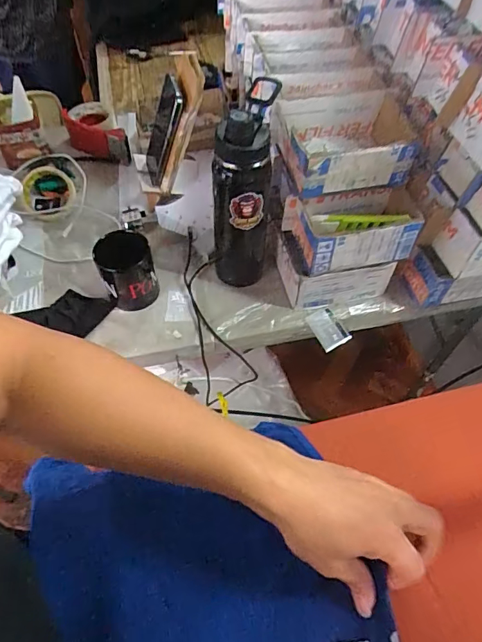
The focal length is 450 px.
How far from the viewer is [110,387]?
1.027ft

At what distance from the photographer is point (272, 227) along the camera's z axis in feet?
2.377

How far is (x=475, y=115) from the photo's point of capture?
50.7 centimetres

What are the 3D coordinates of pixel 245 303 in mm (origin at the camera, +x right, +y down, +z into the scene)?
(8, -28, 714)

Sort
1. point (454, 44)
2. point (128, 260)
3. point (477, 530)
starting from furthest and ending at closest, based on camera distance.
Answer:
point (128, 260) → point (454, 44) → point (477, 530)

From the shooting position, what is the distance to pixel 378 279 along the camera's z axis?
68.4 cm

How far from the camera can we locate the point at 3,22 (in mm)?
1388

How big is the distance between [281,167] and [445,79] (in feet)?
0.777

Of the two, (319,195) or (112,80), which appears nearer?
(319,195)

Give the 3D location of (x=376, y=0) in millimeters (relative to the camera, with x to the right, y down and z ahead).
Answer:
(205, -483, 676)

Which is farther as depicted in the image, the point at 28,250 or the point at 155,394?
the point at 28,250

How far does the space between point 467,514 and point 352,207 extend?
0.435m

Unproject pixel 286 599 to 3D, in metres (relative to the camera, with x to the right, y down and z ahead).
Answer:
(0.038, 0.230, 0.370)

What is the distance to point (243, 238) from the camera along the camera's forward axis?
27.85 inches

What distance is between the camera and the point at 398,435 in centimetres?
45.8

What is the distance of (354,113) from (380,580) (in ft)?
1.924

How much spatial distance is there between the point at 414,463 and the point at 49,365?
1.168 feet

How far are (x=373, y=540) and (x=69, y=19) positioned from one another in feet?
6.295

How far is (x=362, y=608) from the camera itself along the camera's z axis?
0.352 meters

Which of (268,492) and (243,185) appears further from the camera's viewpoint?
(243,185)

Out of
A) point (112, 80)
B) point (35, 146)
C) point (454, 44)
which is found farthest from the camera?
point (112, 80)

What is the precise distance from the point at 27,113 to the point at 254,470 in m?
0.860

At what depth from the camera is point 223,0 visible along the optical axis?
2.715ft
